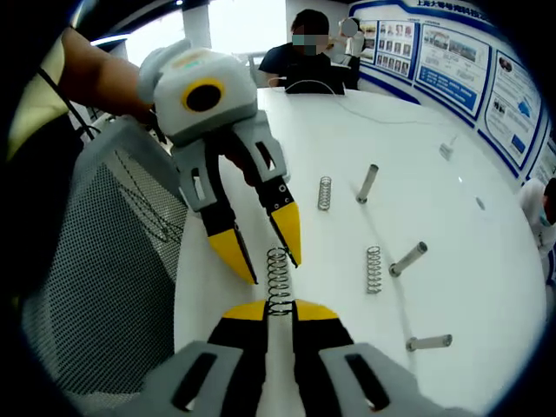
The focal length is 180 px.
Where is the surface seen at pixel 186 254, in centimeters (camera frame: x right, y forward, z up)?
(-11.2, 19.3, -4.8)

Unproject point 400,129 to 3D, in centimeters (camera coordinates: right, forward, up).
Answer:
(34.3, 40.0, 24.5)

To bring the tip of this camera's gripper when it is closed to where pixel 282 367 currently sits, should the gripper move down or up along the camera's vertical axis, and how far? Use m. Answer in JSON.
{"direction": "down", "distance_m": 0.075}

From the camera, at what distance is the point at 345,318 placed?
14.8cm

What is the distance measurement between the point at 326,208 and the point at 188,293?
0.19 metres

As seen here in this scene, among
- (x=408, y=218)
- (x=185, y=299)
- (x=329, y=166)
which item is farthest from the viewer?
(x=329, y=166)

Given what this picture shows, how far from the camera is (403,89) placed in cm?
188.2

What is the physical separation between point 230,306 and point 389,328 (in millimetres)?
163

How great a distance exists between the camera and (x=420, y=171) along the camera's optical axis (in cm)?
28.2

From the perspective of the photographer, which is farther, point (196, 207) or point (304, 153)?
point (304, 153)

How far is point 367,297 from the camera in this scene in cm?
15.9

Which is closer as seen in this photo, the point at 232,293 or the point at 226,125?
the point at 226,125

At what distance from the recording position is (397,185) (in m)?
0.26

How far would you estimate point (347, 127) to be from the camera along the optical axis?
1.240 ft

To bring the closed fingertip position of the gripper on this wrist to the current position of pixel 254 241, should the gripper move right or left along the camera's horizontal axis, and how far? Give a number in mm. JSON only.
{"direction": "left", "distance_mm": 34}

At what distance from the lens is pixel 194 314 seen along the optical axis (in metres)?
0.15

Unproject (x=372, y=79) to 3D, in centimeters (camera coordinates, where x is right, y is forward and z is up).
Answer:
(181.2, 256.2, 268.6)

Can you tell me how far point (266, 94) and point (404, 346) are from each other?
75.1 centimetres

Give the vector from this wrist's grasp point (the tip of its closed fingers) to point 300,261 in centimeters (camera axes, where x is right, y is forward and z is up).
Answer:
(1.1, 1.1, 2.6)

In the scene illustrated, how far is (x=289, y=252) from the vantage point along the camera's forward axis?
0.444 ft

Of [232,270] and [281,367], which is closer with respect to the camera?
[281,367]

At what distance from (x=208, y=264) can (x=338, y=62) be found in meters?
2.68

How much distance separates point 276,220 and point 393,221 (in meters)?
0.17

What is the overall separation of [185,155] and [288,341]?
18.4cm

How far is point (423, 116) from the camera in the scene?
52.8 centimetres

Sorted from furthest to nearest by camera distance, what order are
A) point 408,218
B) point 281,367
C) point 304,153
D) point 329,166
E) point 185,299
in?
point 304,153 > point 329,166 > point 408,218 > point 185,299 > point 281,367

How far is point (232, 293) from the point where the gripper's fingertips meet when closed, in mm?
69
